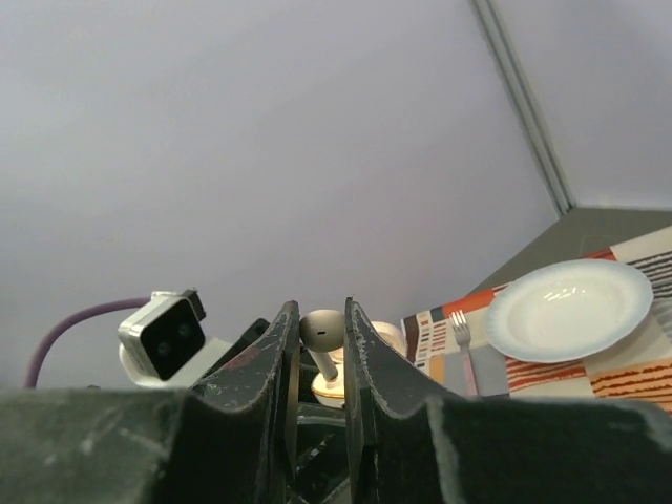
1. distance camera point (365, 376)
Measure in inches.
Somewhere near 3.3 in.
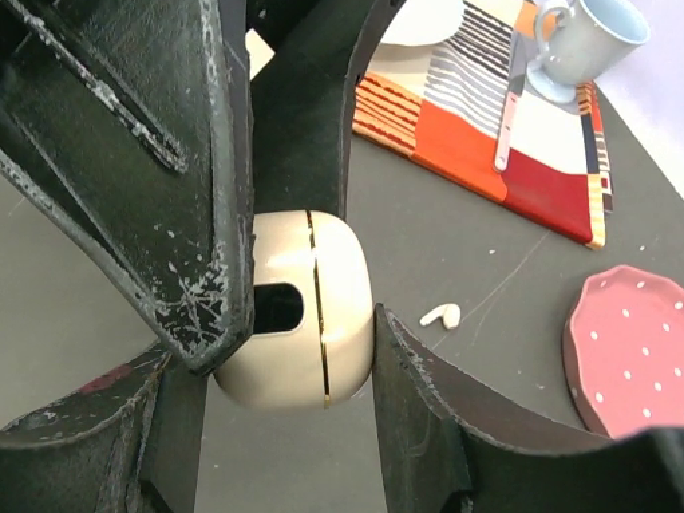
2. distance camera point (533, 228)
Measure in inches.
Somewhere near 18.9 in.
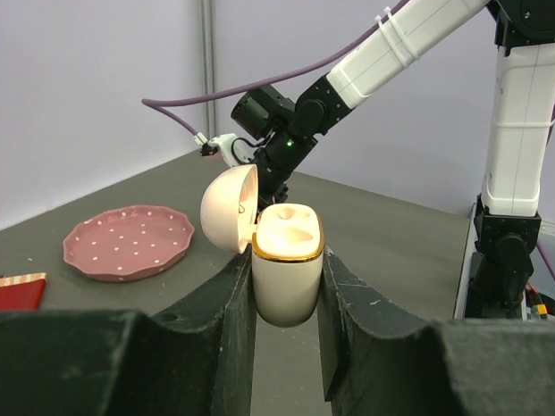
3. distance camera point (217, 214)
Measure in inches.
Somewhere near 4.0 in.
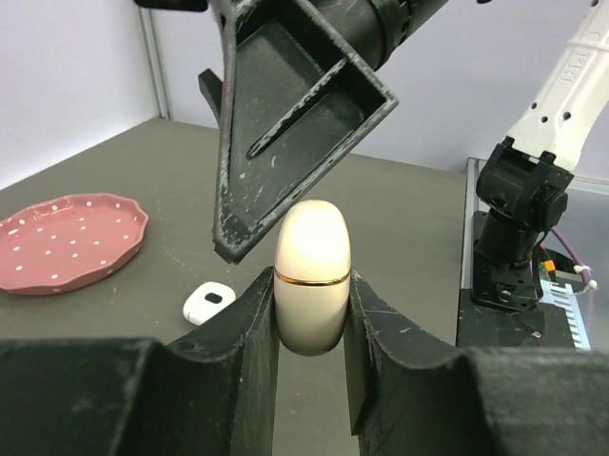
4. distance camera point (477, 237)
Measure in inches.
Somewhere near 20.3 in.
